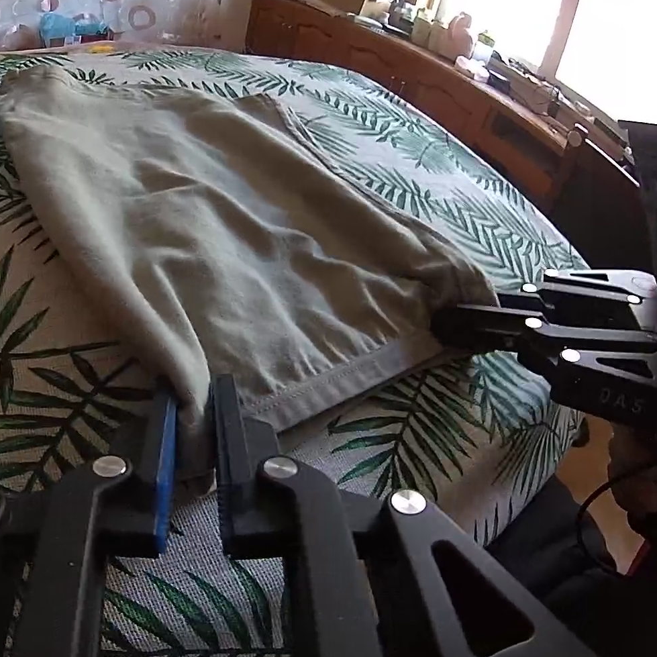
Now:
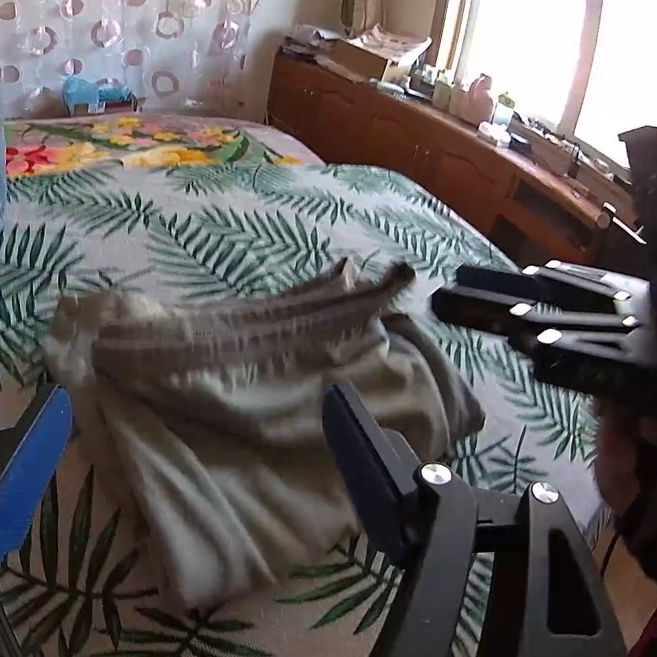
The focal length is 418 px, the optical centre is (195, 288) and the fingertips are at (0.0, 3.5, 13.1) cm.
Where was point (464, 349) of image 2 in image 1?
[409, 194]
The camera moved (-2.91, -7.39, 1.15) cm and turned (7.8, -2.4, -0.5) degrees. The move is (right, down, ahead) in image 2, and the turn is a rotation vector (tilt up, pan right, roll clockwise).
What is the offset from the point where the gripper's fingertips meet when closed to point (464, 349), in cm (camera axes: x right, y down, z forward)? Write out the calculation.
Match in image 1: (409, 194)
Lens distortion: too large to triangulate
Depth by eye ~ 25.6 cm
Right of the camera ~ 19.6 cm
Down from the camera ~ 4.4 cm
From the fingertips = (right, down, depth) - fingertips = (19.6, 4.4, 25.6) - (0.0, 3.5, 13.1) = (19.6, 0.9, 12.5) cm
If I closed now, would that point be between the fingertips? no
